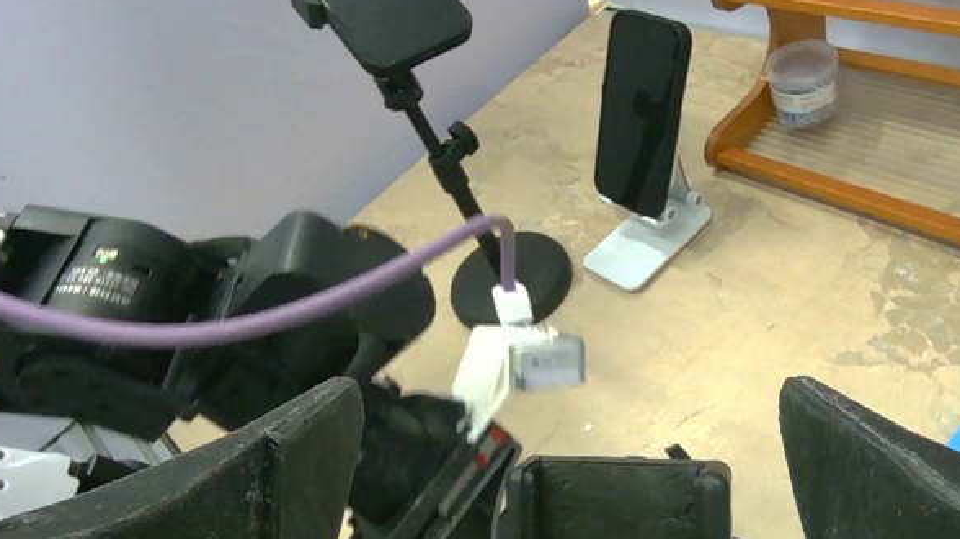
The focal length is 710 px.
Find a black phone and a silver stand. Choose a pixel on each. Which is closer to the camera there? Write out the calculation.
Black phone: pixel (648, 38), depth ≈ 51.5 cm
Silver stand: pixel (644, 242), depth ≈ 61.8 cm
Compare the depths: 51.5 < 61.8
Answer: black phone
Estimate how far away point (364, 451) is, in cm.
32.6
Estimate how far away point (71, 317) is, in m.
0.25
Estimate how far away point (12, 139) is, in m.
0.56
